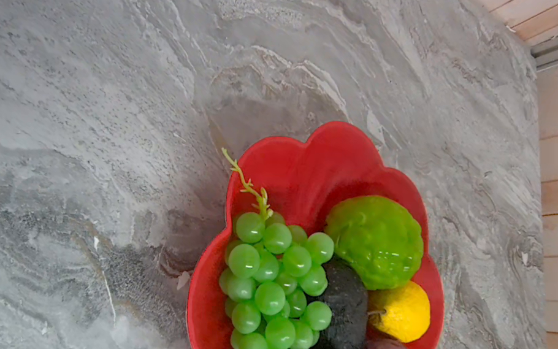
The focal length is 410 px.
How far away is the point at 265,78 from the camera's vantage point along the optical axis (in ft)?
1.149

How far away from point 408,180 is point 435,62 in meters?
0.223

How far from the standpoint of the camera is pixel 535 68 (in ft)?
2.399

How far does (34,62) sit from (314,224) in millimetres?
231

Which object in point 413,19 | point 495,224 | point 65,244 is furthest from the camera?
point 495,224

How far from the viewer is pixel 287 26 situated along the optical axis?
1.236ft

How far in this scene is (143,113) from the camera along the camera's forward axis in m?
0.276

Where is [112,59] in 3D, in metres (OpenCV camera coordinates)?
(-0.108, -0.067, 0.270)

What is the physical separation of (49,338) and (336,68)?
32.0 cm

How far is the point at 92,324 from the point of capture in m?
0.231

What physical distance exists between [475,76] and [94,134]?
0.515 metres

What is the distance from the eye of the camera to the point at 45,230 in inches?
8.87

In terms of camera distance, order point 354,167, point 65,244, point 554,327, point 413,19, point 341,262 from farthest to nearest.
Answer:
point 554,327 → point 413,19 → point 354,167 → point 341,262 → point 65,244

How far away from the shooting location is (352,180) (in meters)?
0.352

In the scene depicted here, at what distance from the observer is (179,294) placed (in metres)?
0.269

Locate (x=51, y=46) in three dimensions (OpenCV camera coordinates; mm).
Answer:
(-135, -69, 247)

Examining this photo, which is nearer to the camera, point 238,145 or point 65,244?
point 65,244

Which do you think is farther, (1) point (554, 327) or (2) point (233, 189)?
(1) point (554, 327)

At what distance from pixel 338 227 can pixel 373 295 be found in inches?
2.47

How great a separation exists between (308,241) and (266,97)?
0.431 ft

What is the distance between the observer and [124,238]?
0.829ft

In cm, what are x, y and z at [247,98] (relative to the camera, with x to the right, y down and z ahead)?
(-2.6, -5.4, 33.5)

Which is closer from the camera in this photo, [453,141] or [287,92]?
[287,92]
